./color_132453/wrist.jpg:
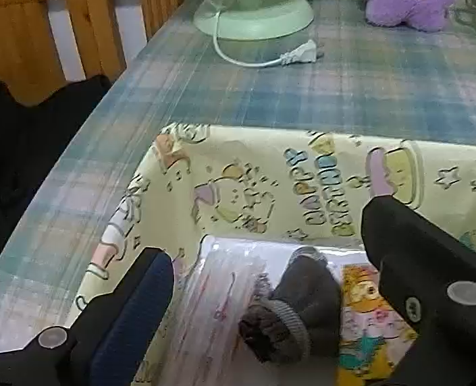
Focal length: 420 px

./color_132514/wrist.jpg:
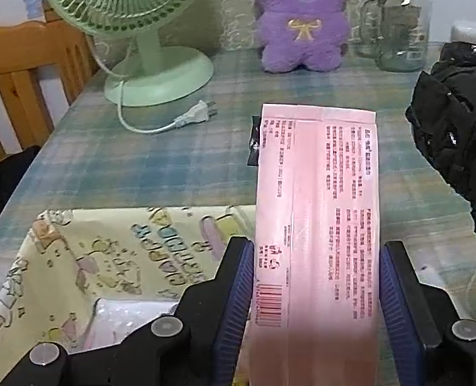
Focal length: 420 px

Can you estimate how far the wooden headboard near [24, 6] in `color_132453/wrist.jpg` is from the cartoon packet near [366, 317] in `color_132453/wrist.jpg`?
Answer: ~83 centimeters
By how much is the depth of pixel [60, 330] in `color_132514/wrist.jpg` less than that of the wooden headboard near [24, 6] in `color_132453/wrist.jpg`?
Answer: 45 centimeters
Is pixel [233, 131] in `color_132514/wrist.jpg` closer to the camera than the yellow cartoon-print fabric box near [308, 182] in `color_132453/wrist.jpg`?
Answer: Nope
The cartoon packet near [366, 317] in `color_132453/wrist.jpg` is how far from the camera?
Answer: ~18 centimeters
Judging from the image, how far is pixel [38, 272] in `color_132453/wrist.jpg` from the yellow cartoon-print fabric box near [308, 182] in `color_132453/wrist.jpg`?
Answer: ~21 centimeters
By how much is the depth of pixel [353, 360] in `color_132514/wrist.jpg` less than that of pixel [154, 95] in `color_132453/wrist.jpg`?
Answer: 33 centimeters
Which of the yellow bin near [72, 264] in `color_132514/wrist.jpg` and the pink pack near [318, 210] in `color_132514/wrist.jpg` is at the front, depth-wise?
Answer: The pink pack
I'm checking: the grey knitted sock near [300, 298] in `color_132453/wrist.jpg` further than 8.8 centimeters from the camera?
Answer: Yep
